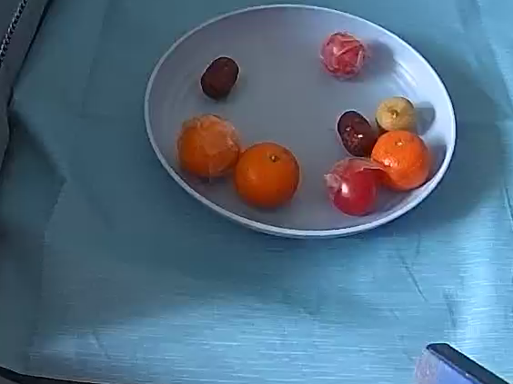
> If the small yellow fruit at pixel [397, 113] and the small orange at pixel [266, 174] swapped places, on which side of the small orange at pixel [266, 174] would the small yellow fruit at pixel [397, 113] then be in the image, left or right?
left
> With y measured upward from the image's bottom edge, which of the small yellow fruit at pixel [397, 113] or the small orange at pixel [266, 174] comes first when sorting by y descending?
the small yellow fruit
